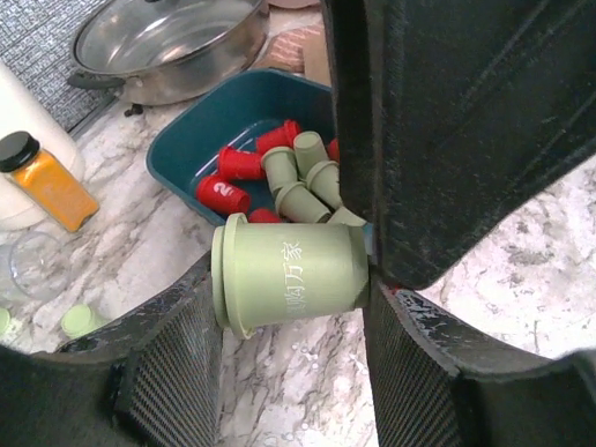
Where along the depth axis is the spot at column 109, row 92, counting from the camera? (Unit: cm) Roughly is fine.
approx. 67 cm

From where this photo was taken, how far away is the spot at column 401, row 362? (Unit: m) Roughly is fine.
approx. 0.09 m

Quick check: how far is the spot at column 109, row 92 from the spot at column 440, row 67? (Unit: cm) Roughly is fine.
approx. 68 cm

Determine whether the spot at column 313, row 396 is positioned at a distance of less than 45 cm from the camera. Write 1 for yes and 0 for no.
1

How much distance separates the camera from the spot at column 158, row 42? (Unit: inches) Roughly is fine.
approx. 26 in

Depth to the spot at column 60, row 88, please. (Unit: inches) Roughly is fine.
approx. 25 in

